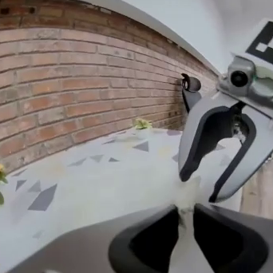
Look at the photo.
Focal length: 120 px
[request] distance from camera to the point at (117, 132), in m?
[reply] 0.722 m
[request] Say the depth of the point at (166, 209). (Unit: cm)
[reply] 9.0 cm
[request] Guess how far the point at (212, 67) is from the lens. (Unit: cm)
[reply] 147.6 cm
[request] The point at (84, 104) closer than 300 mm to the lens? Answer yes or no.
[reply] no
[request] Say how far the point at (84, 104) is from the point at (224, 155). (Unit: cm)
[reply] 61.4 cm
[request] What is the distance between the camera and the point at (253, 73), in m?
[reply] 0.069 m
